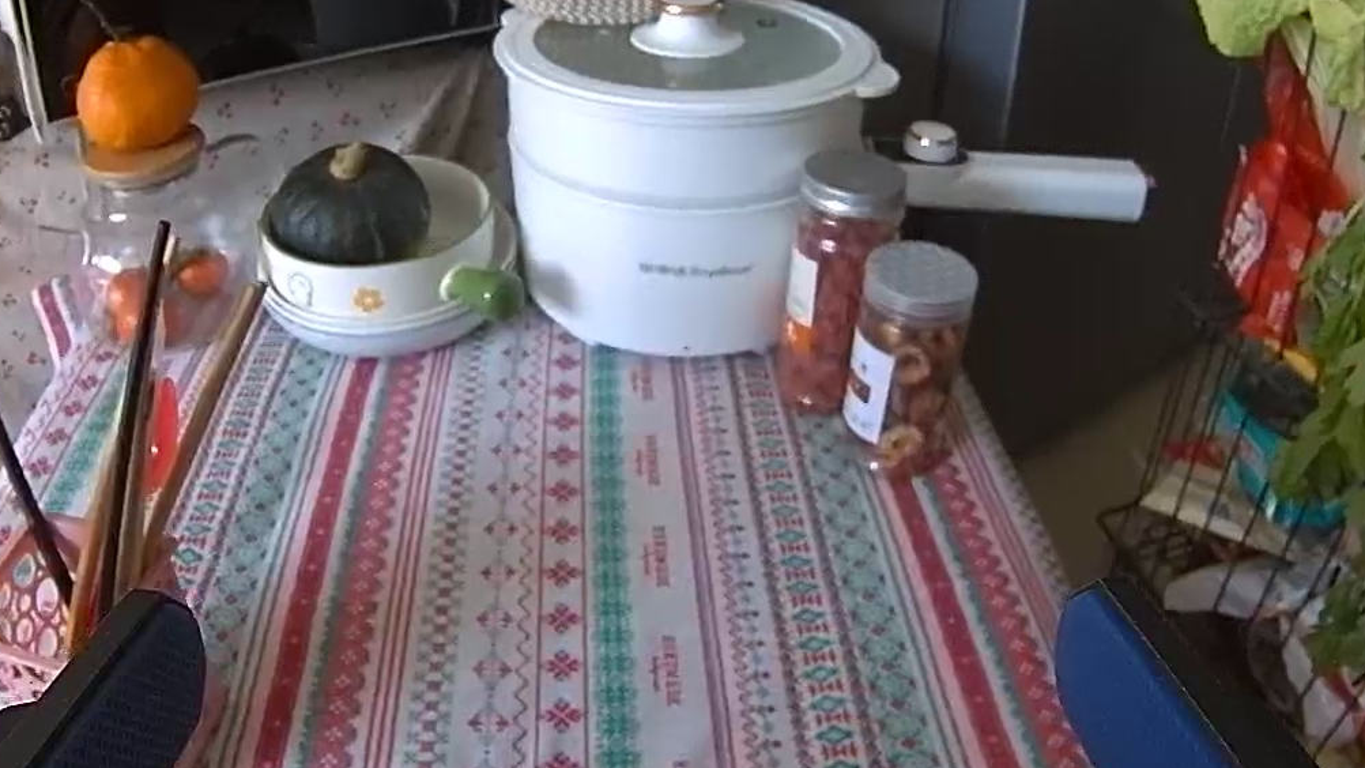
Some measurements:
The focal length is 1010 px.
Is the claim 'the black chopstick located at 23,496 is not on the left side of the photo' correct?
no

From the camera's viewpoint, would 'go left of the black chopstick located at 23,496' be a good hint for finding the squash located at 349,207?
no

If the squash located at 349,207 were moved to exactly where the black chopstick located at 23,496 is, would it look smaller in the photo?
no

